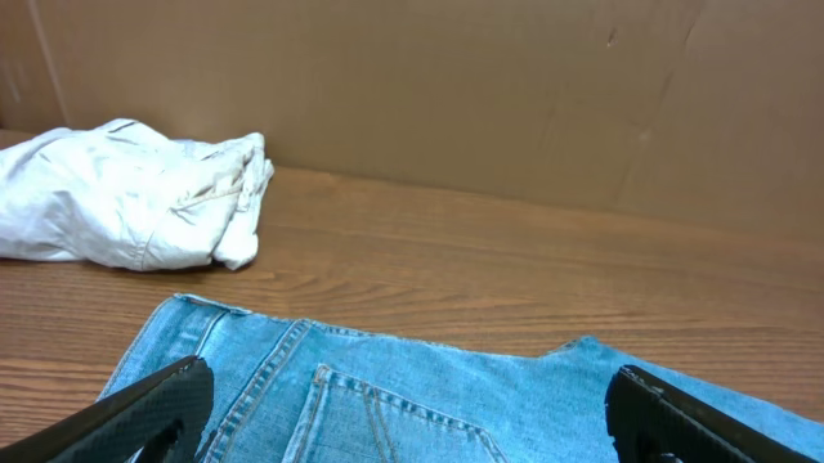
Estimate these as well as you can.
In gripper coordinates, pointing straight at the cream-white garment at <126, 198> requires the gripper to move down.
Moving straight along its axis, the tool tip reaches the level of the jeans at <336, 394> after 12.7 centimetres.
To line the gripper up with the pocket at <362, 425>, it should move 3.2 centimetres to the left and 14.5 centimetres down.
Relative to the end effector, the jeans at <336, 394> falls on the left.
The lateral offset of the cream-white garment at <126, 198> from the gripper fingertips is 25.1 centimetres to the left.
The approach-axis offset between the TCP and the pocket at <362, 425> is 10.6 centimetres.
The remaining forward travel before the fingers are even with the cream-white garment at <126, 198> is 26.6 centimetres.
